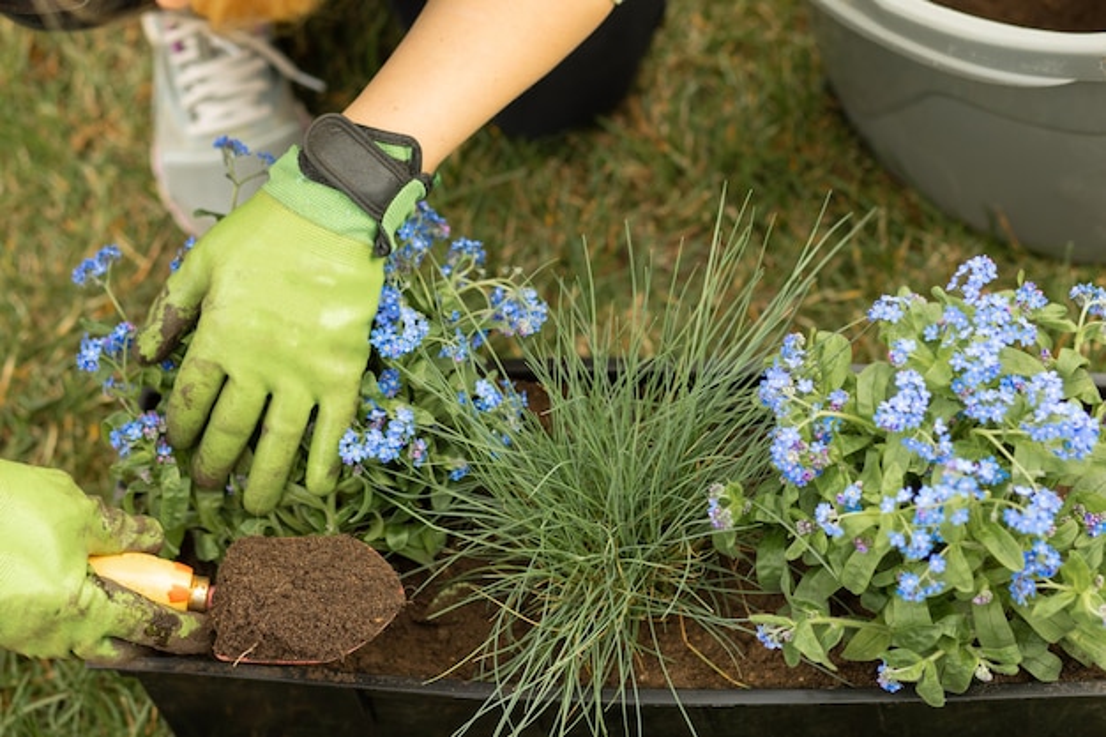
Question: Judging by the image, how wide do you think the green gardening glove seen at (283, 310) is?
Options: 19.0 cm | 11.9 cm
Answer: 11.9 cm

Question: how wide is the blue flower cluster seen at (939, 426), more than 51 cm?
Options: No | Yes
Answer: No

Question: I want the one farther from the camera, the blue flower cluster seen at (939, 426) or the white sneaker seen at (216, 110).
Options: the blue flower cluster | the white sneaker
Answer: the white sneaker

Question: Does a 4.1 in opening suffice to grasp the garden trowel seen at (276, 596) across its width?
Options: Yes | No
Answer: Yes

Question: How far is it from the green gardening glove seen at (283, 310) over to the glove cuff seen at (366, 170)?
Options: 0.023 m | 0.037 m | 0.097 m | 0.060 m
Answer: 0.097 m

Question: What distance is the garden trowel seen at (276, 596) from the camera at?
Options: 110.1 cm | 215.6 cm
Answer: 110.1 cm

